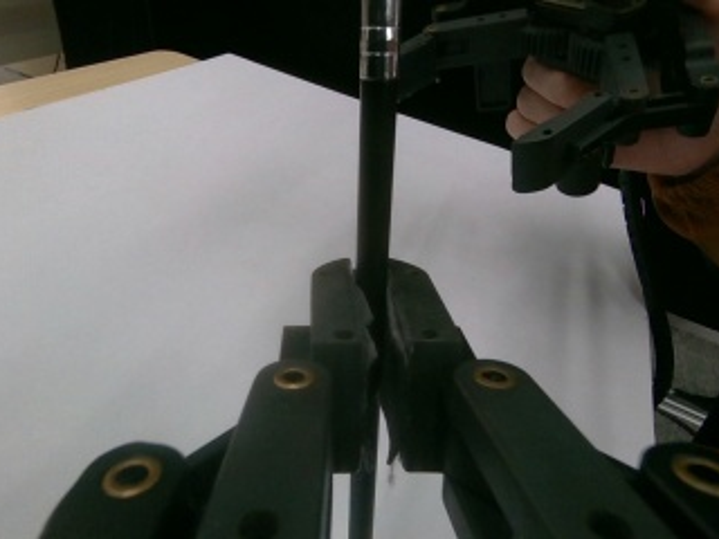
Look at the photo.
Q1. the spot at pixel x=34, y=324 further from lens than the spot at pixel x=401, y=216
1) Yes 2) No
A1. 2

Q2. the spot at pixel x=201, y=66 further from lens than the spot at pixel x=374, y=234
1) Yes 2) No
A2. 1

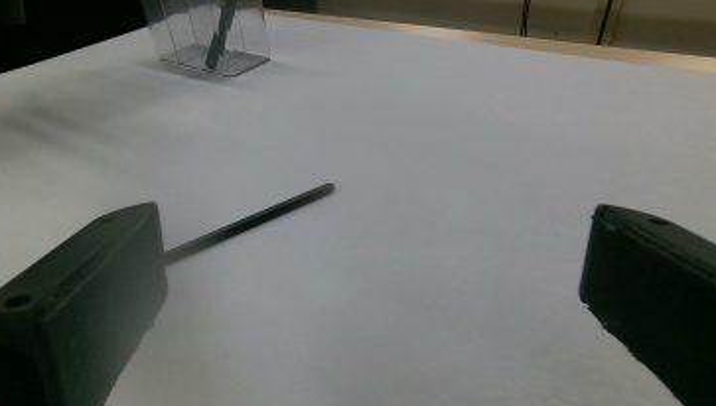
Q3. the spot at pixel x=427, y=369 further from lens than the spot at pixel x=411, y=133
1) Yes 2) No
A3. 2

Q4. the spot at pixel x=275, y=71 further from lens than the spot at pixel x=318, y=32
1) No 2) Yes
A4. 1

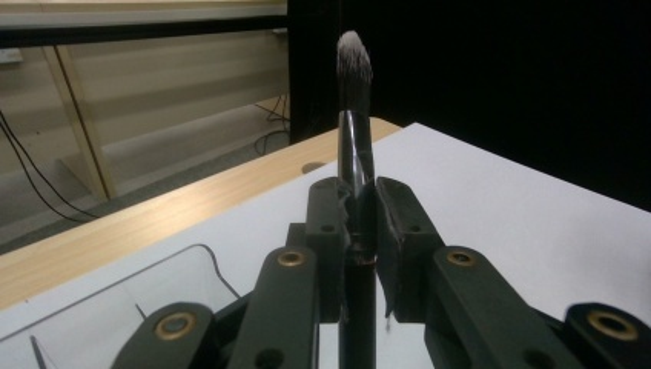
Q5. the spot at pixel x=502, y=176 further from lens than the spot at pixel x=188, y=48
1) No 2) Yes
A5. 1

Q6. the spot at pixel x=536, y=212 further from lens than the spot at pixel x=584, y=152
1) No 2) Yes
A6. 1

